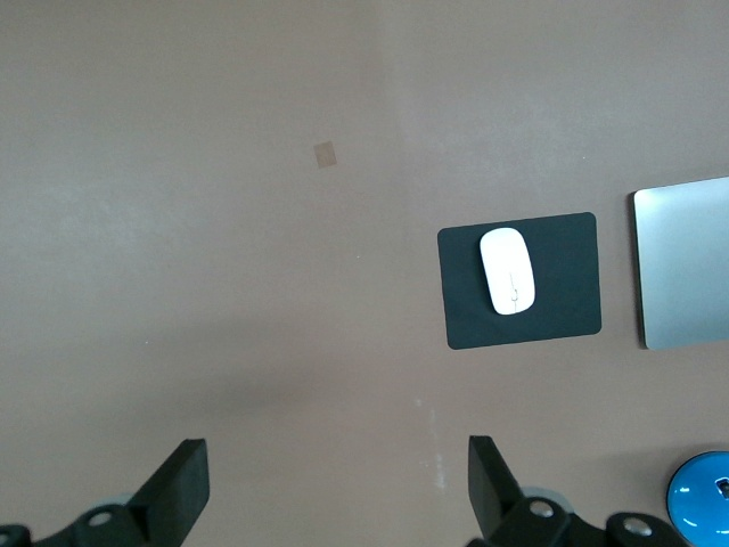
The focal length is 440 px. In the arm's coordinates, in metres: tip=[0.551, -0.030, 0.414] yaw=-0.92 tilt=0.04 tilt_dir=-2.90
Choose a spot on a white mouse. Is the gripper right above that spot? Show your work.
White mouse: pixel (505, 255)
Where the gripper would land: (366, 284)
Offset right in the image: about 0.178 m
Offset up in the image: about 0.037 m
Image right, in the arm's axes = (cos(yaw), sin(yaw)) = (cos(-0.92), sin(-0.92)) = (0.606, -0.796)
Image up, in the arm's axes = (-sin(yaw), cos(yaw)) = (0.796, 0.606)
Move = offset right * image right + offset up * image up = 0.178 * (0.606, -0.796) + 0.037 * (0.796, 0.606) = (0.137, -0.119) m
New position = tip + move = (0.551, -0.030) + (0.137, -0.119) = (0.688, -0.149) m
Distance to move = sqrt(0.137^2 + (-0.119)^2) = 0.181 m
Lined up (within 0.02 m)? 0.181 >= 0.02, so no
